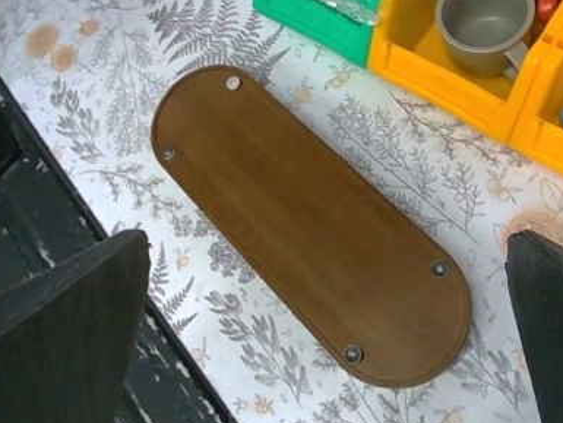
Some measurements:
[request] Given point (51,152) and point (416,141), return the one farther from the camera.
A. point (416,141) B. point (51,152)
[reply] B
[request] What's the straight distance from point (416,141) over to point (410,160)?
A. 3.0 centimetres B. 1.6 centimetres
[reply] B
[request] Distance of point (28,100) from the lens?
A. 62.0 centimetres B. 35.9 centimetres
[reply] A
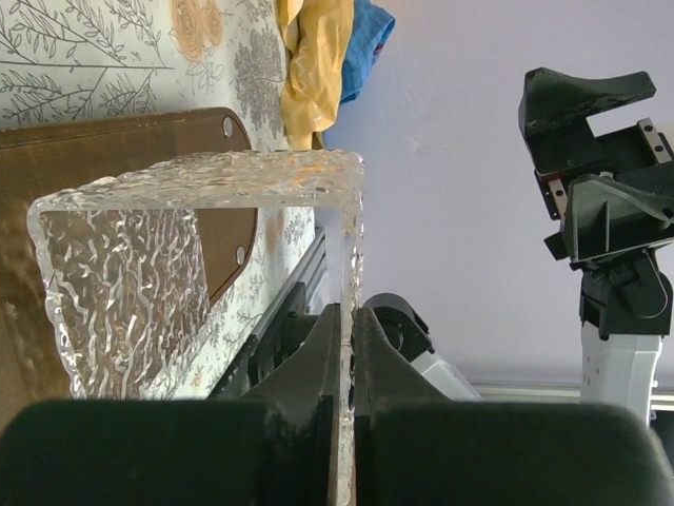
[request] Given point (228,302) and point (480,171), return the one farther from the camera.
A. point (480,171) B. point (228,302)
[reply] A
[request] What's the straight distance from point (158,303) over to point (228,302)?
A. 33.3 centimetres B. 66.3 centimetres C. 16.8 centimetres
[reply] C
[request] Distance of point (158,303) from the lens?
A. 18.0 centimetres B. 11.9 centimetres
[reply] A
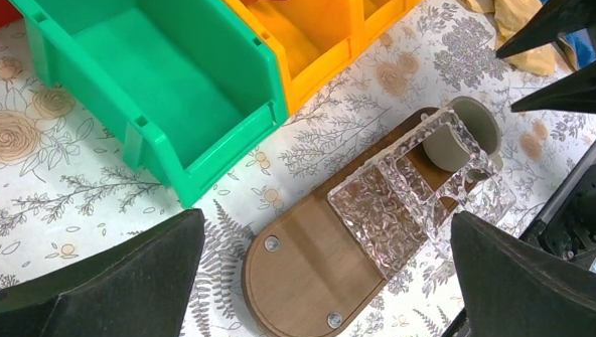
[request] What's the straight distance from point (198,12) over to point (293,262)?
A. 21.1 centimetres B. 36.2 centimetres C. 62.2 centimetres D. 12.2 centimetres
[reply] A
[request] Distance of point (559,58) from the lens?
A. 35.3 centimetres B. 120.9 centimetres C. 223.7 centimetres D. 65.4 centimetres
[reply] D
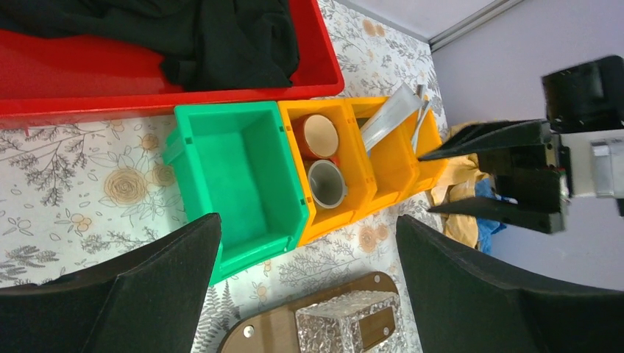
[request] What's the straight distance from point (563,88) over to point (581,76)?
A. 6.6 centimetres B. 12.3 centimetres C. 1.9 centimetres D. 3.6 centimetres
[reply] C
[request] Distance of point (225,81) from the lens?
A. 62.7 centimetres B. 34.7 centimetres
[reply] B
